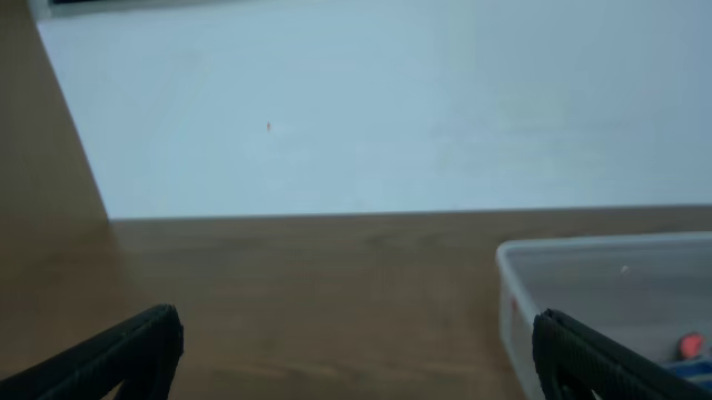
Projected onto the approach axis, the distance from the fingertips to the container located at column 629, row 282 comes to 21.9 centimetres.
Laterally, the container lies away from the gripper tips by 27.4 centimetres right.
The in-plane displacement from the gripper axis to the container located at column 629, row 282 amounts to 27.4 centimetres right and 16.3 centimetres down.
